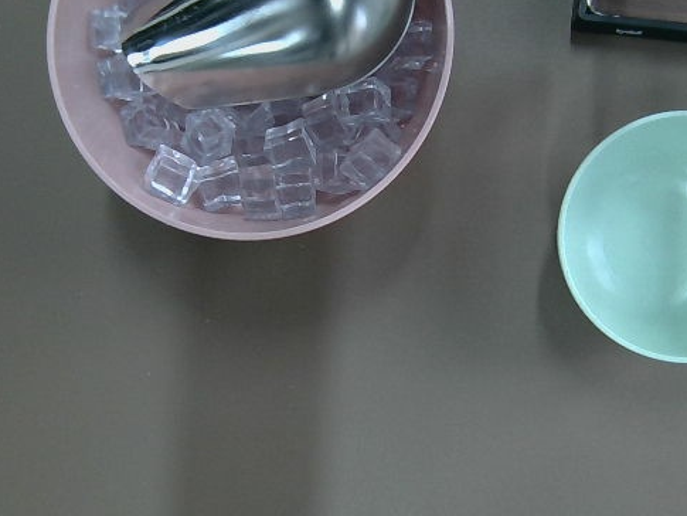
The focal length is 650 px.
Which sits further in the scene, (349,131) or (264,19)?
(349,131)

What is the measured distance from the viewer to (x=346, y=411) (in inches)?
16.12

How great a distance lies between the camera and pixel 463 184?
0.412 metres

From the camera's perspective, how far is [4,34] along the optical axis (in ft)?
1.446

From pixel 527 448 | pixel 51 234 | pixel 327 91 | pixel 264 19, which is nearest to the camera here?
pixel 264 19

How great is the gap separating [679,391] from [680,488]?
59mm

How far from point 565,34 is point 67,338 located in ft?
1.217

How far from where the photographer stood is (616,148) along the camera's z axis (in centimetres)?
35.9

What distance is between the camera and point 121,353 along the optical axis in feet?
1.386

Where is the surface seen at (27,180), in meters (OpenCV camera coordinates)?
(-0.203, -0.049, 0.434)

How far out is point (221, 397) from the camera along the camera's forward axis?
1.365 feet

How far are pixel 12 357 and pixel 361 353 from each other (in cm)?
22.3

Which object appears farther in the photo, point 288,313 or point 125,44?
point 288,313

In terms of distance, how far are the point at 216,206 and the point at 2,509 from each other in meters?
0.243

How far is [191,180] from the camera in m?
0.366

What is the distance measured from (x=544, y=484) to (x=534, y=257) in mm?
141

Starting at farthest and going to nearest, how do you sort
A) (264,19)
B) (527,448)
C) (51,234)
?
1. (51,234)
2. (527,448)
3. (264,19)

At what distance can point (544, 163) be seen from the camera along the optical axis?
409 mm

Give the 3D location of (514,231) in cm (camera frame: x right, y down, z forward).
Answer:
(10.8, -1.7, 40.8)

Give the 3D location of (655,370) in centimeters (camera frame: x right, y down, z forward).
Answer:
(19.4, 7.0, 39.6)

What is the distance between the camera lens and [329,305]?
41.4 cm

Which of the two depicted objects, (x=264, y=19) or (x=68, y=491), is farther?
(x=68, y=491)

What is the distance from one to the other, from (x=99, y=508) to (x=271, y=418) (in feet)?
0.401
